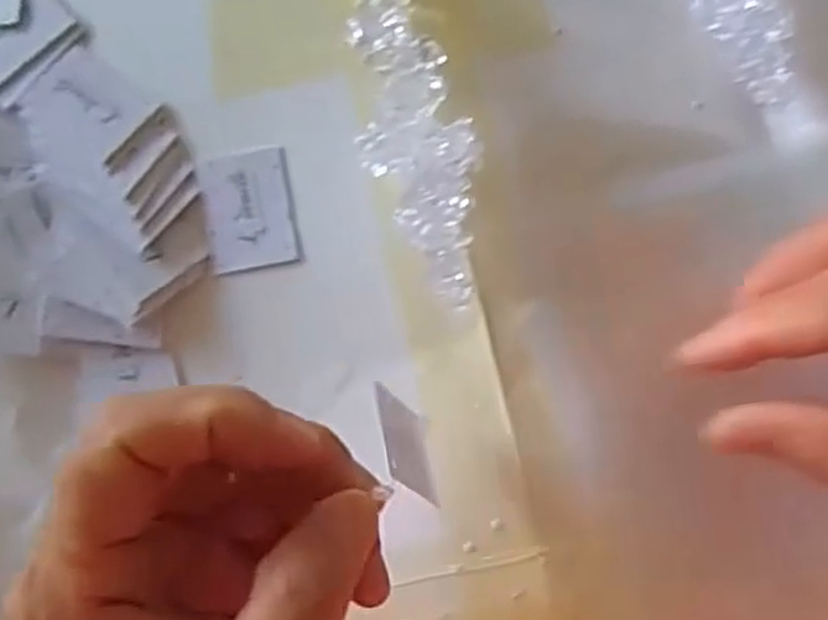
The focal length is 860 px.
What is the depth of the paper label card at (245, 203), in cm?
29.9
